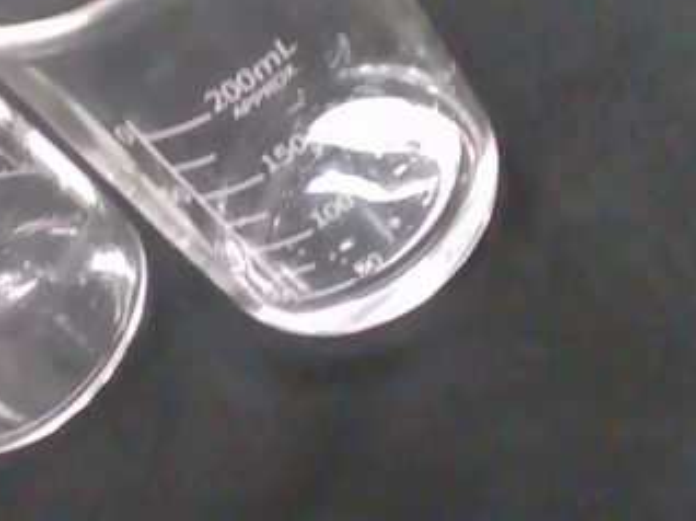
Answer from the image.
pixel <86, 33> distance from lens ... 7.2 in
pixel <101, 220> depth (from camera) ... 11.1 in
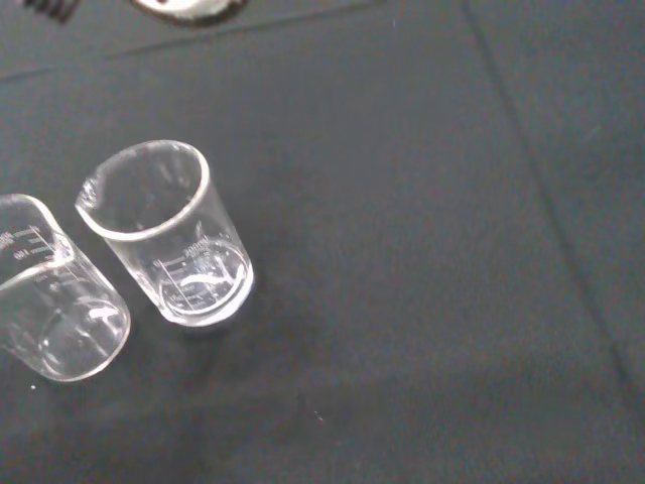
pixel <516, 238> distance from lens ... 14.6 in
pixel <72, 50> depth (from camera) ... 22.4 in
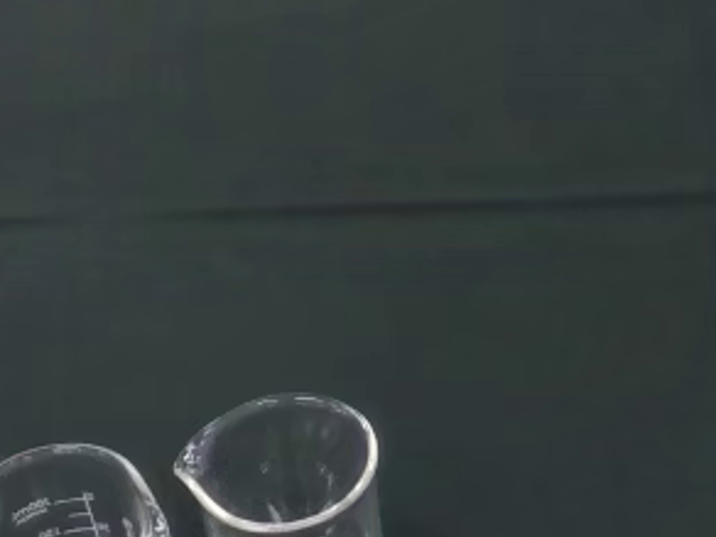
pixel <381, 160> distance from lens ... 32.8 in
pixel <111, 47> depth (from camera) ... 37.0 in
